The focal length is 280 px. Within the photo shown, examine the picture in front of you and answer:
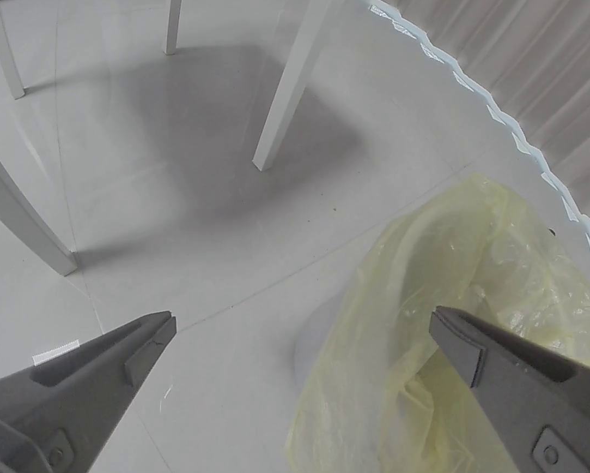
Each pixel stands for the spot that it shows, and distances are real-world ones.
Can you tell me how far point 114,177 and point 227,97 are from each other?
27.5 cm

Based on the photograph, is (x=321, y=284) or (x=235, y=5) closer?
(x=321, y=284)

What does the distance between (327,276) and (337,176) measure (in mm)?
197

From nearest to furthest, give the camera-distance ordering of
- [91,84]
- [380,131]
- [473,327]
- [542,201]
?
1. [473,327]
2. [91,84]
3. [380,131]
4. [542,201]

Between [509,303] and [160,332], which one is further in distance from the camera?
[509,303]

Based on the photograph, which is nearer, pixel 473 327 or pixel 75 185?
pixel 473 327

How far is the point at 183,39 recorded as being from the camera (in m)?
0.546

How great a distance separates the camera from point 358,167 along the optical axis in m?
0.550

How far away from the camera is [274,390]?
34.2cm

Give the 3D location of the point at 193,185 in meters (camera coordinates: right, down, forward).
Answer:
(-0.156, -0.074, 0.412)

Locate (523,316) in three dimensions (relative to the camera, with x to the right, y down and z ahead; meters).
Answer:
(0.220, 0.089, 0.232)

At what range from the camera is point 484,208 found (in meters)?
0.221

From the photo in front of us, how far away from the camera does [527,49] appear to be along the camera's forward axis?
0.808 m

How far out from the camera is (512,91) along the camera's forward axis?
92.1 cm

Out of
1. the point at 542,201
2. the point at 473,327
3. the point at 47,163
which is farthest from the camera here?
the point at 542,201

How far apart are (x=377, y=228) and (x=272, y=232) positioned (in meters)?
0.206

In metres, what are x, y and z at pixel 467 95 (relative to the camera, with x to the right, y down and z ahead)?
(0.752, -0.572, 0.992)

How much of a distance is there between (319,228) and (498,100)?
3.888ft

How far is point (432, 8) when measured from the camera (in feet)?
3.311

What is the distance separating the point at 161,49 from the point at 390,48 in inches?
34.60

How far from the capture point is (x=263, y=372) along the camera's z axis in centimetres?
34.7

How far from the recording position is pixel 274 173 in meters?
0.475

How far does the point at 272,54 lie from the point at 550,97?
1.163 meters
